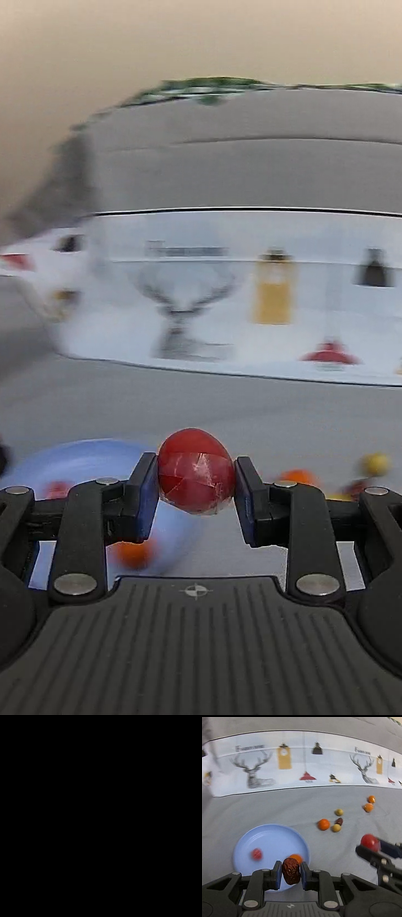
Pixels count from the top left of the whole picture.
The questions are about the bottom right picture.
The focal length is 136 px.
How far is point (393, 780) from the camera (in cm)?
70.5
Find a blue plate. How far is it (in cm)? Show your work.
Location: (266, 835)
Edges: (233, 854), (305, 841)
Span in the image = √((305 - 233)² + (854 - 841)²) = 73 px
Actual span ≈ 19.6 cm
Distance from the camera = focal length × actual span / span in the image = 136 × 19.6 / 73 = 36.5 cm
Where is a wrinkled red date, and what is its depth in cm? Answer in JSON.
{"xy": [291, 870], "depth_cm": 13.0}
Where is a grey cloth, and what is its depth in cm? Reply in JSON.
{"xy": [259, 812], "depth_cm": 45.5}
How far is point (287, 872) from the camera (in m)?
0.130
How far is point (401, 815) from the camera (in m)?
0.501
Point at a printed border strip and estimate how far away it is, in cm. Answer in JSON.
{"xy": [305, 764], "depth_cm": 59.1}
